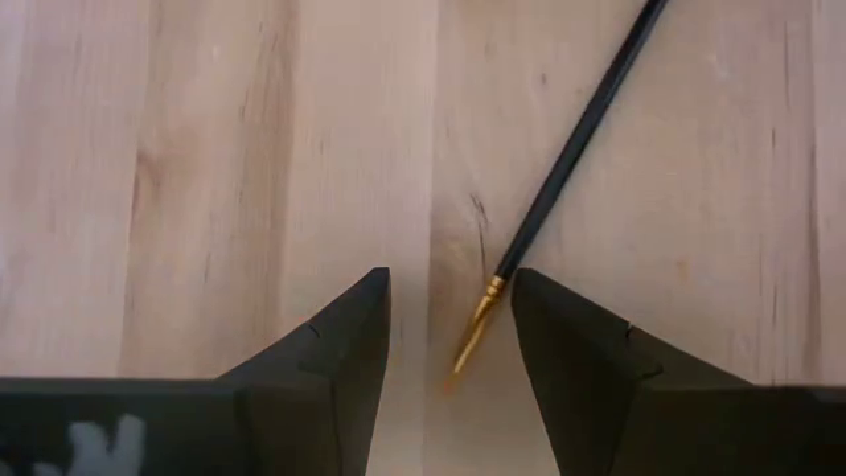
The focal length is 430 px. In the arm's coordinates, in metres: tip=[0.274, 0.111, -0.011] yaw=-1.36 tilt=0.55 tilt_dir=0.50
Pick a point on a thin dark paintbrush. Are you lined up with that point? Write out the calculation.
Thin dark paintbrush: pixel (636, 40)
Going straight down, the gripper lands at: (460, 312)
Offset right in the picture ≈ 0.045 m
Offset up in the picture ≈ 0.066 m
Picture right, in the arm's axes = (cos(yaw), sin(yaw)) = (cos(-1.36), sin(-1.36)) = (0.209, -0.978)
Picture up, in the arm's axes = (-sin(yaw), cos(yaw)) = (0.978, 0.209)
Move = offset right × picture right + offset up × picture up = 0.045 × (0.209, -0.978) + 0.066 × (0.978, 0.209) = (0.074, -0.030) m
Target = tip + move = (0.274, 0.111) + (0.074, -0.030) = (0.348, 0.081) m
Distance to move = √(0.074² + (-0.030)²) = 0.080 m
Lined up (within 0.02 m)? 0.080 ≥ 0.02, so no
